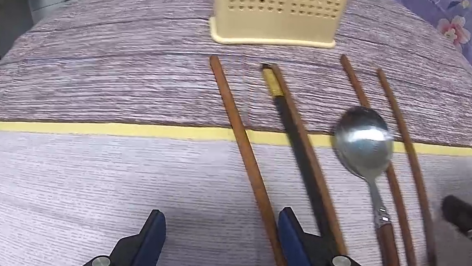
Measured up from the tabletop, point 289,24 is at 2.2 centimeters.
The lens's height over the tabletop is 12.9 centimeters.
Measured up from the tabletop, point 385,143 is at 1.7 centimeters.
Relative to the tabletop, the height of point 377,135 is 1.9 centimeters.
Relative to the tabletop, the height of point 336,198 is 0.0 centimeters.
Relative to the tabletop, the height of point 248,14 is 3.1 centimeters.
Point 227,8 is 3.6 centimeters above the tabletop.
